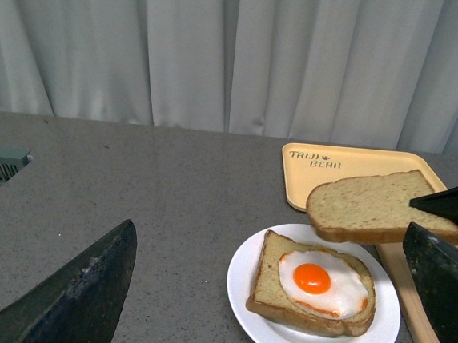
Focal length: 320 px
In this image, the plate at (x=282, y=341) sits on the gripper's right.
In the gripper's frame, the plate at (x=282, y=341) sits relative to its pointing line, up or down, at 9.5 inches down.
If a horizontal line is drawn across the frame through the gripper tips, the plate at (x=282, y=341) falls below it.
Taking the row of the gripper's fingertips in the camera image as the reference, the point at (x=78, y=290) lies below it.
